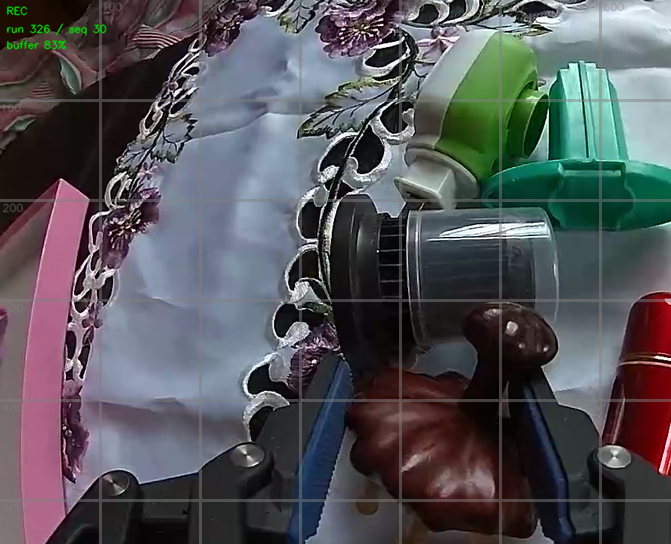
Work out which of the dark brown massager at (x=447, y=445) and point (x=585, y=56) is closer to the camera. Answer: the dark brown massager at (x=447, y=445)
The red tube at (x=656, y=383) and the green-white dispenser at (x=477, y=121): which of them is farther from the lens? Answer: the green-white dispenser
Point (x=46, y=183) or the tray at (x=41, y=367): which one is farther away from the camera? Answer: point (x=46, y=183)
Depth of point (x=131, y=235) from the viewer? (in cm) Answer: 27 centimeters
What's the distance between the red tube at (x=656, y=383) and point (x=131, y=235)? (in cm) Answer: 28 centimeters
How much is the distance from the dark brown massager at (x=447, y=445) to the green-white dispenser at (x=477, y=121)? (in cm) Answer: 10 centimeters
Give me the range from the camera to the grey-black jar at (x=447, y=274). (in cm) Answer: 13 centimeters
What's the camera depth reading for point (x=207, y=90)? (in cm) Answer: 31 centimeters
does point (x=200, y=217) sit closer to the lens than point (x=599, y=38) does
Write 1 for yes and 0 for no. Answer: 0
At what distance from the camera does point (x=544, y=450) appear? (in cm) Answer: 8 centimeters
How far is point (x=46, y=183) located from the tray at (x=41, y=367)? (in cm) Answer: 27 centimeters
